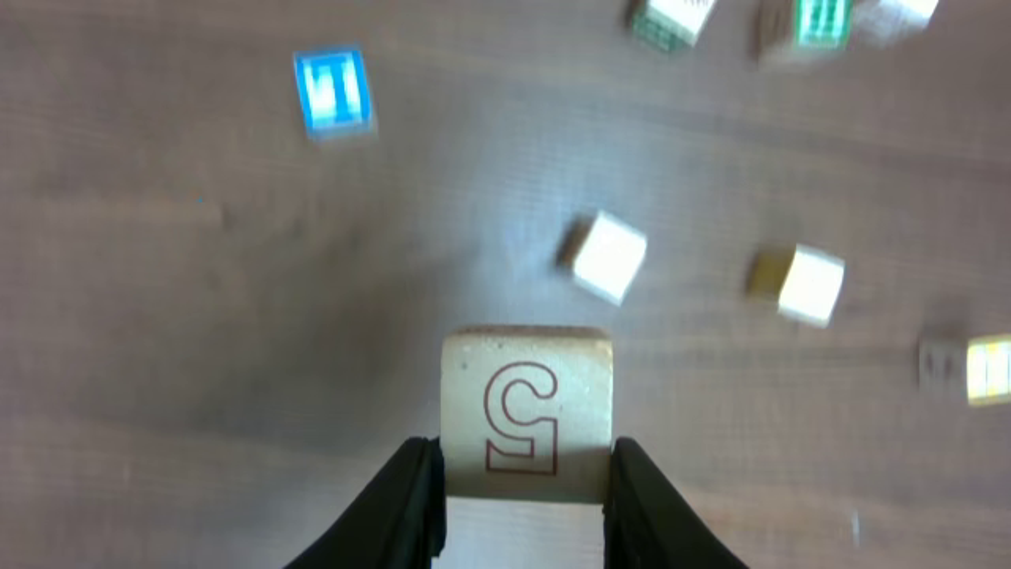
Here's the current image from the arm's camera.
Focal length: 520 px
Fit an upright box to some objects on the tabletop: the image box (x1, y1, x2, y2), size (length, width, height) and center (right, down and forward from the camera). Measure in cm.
- white block: [779, 247, 845, 327], [5.5, 3.7, 2.7], [17.1, -0.4, 29.0] cm

